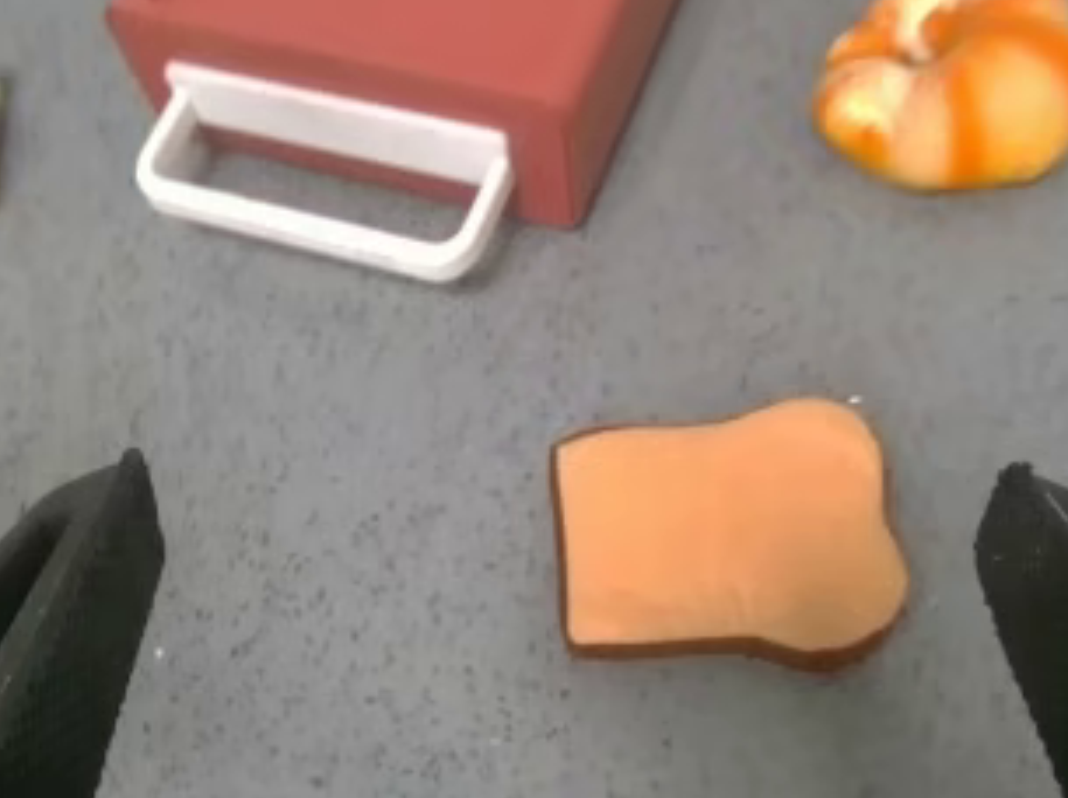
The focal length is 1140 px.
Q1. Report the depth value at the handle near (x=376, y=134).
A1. 44.8 centimeters.

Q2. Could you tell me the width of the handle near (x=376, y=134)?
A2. Just about 6.3 centimeters.

